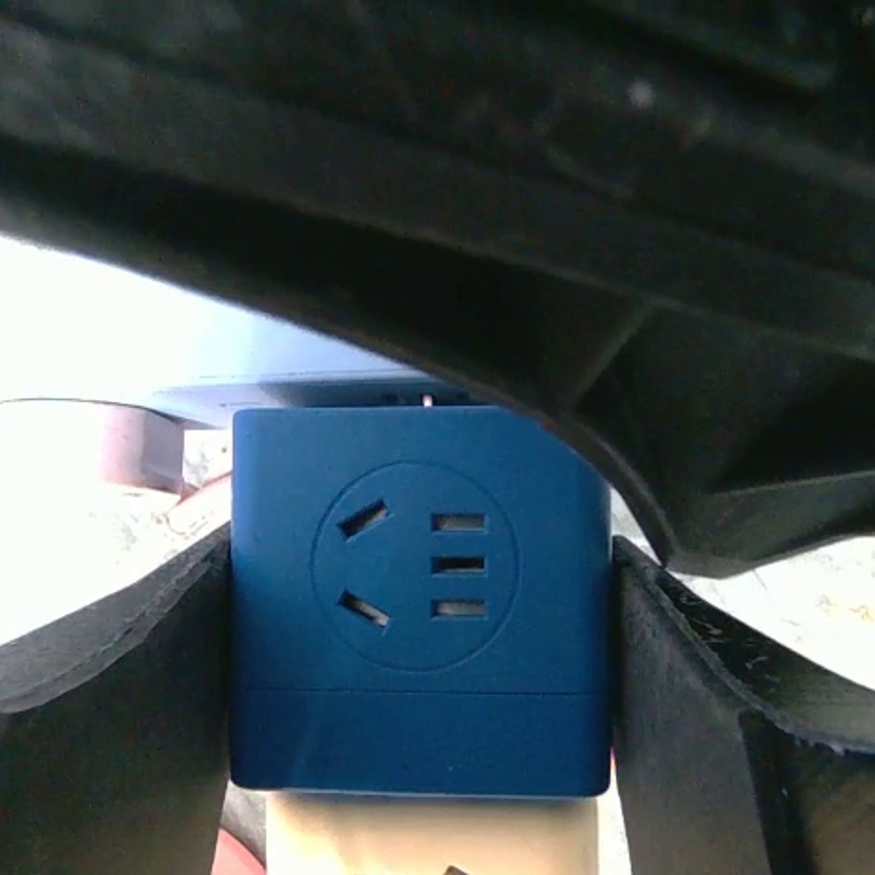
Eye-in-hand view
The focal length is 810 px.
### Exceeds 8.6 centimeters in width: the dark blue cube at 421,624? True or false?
false

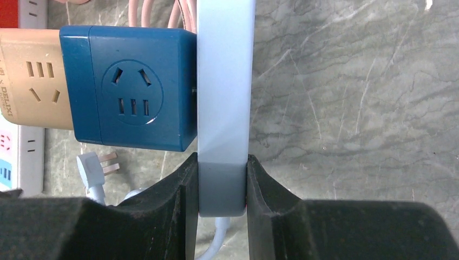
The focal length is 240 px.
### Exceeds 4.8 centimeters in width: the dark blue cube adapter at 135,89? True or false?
true

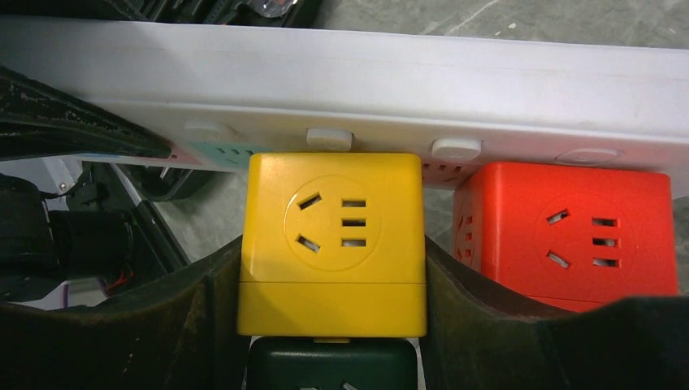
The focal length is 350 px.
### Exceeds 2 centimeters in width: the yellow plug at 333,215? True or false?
true

